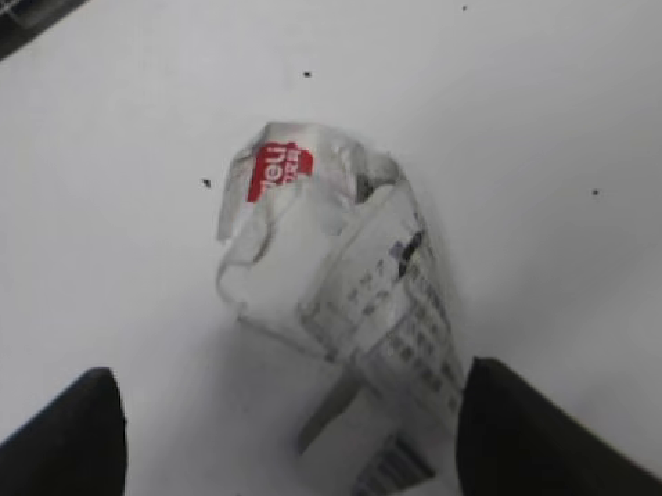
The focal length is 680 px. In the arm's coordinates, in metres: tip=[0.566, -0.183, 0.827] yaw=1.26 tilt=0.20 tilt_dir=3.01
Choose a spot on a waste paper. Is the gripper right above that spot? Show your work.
Waste paper: pixel (340, 290)
Spot straight below the gripper: (297, 336)
Offset right in the picture ≈ 0.011 m
Offset up in the picture ≈ 0.013 m
Picture right, in the arm's axes = (cos(yaw), sin(yaw)) = (cos(1.26), sin(1.26)) = (0.306, 0.952)
Picture up, in the arm's axes = (-sin(yaw), cos(yaw)) = (-0.952, 0.306)
Move = offset right × picture right + offset up × picture up = 0.011 × (0.306, 0.952) + 0.013 × (-0.952, 0.306) = (-0.009, 0.014) m
New position = tip + move = (0.566, -0.183) + (-0.009, 0.014) = (0.557, -0.169) m
Distance to move = √((-0.009)² + 0.014²) = 0.017 m
Lined up (within 0.02 m)? 0.017 < 0.02, so yes
